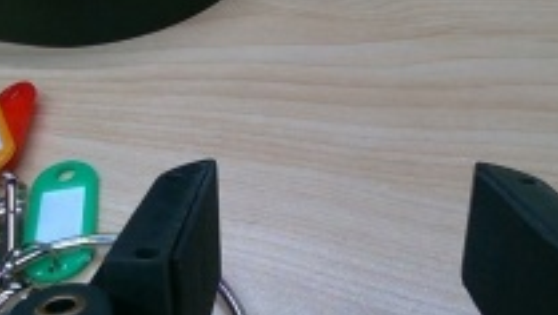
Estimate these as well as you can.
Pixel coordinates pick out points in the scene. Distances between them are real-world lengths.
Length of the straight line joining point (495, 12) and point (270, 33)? 9.2 centimeters
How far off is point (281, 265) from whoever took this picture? 16.5 centimeters
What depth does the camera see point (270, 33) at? 24.2 centimeters
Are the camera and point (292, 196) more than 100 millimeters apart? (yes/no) yes
